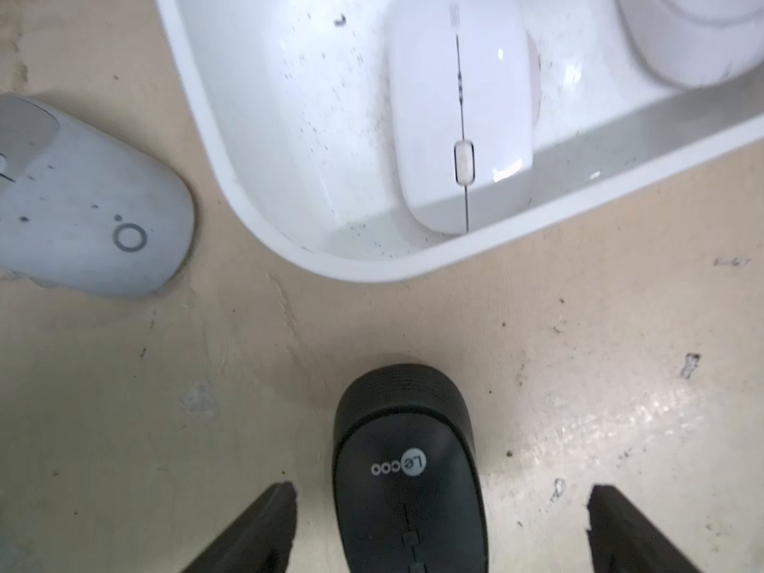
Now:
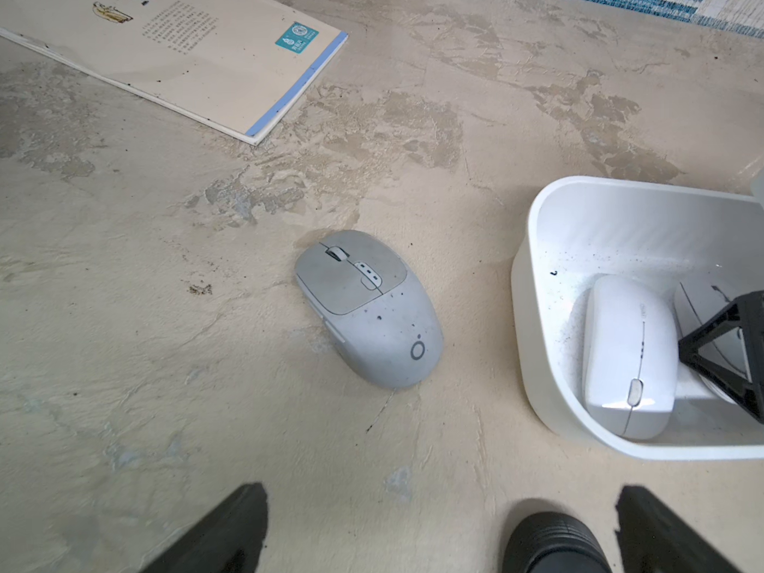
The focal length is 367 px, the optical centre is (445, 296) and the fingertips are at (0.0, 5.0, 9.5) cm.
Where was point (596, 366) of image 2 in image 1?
[403, 147]
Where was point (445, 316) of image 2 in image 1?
[196, 166]
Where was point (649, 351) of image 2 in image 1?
[474, 83]
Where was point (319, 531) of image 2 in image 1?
[125, 480]
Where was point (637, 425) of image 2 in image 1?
[484, 209]
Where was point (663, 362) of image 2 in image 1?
[505, 90]
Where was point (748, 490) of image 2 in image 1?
[683, 230]
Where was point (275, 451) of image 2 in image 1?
[44, 418]
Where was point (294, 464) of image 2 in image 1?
[70, 424]
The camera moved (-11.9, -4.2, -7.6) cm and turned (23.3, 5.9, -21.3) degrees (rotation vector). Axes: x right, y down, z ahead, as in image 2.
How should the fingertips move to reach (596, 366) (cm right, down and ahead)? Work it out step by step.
Same point in image 1: (403, 147)
Lens distortion: small
Without the rotation = (403, 147) rotated by (-23.3, -5.9, 21.3) degrees = (396, 289)
Shift in x = 396 − 596 = -200 px
Pixels from centre = 396 − 445 = -49 px
Depth = (focal length × move right − pixels from centre × move ahead) ÷ shift = (367 × (-11.9) − (-49) × (-7.6)) ÷ (-200) = (-4367.3 − 372.4) ÷ (-200) = -4739.7 ÷ (-200) = 23.7 cm
Right of the camera ≈ 9.7 cm
Down from the camera ≈ 4.3 cm
From the fingertips = (right, down, depth) − fingertips = (9.7, 4.3, 23.7) − (0.0, 5.0, 9.5) = (9.7, -0.7, 14.2) cm
Would closing now pinch that exact spot? no
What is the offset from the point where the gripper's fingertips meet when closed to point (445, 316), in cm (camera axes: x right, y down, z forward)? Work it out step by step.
Same point in image 1: (196, 166)
Lens distortion: small
Without the rotation = (196, 166) rotated by (-23.3, -5.9, 21.3) degrees = (204, 230)
Shift in x = 204 − 445 = -241 px
Pixels from centre = 204 − 445 = -241 px
Depth = (focal length × move right − pixels from centre × move ahead) ÷ shift = (367 × (-11.9) − (-241) × (-7.6)) ÷ (-241) = (-4367.3 − 1831.6) ÷ (-241) = -6198.9 ÷ (-241) = 25.7 cm
Right of the camera = (x − centre x) × depth ÷ focal length = (445 − 445) × 25.7 ÷ 367 = 0.0 cm
Down from the camera = (y − centre y) × depth ÷ focal length = (316 − 296) × 25.7 ÷ 367 = 1.4 cm
From the fingertips = (right, down, depth) − fingertips = (0.0, 1.4, 25.7) − (0.0, 5.0, 9.5) = (0.0, -3.6, 16.2) cm
Would closing now pinch that exact spot? no
